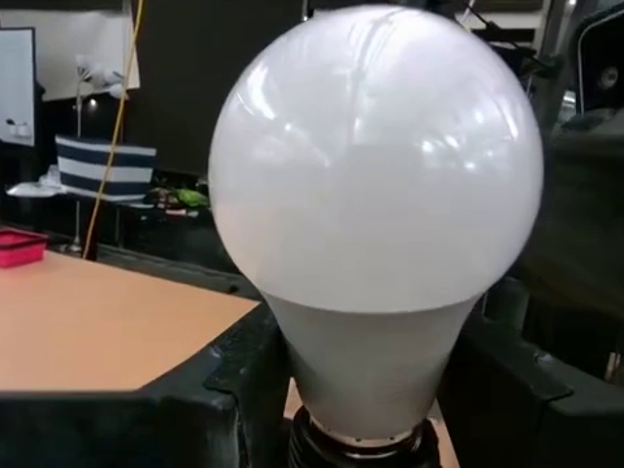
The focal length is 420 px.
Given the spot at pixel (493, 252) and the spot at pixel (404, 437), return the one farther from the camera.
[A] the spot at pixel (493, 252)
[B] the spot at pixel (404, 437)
[B] the spot at pixel (404, 437)
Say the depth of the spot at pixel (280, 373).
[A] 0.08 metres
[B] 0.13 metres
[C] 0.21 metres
[A] 0.08 metres
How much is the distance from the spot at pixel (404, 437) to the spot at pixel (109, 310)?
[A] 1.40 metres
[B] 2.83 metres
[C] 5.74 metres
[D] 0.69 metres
[D] 0.69 metres
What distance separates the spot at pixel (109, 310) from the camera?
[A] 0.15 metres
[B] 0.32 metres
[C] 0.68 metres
[C] 0.68 metres
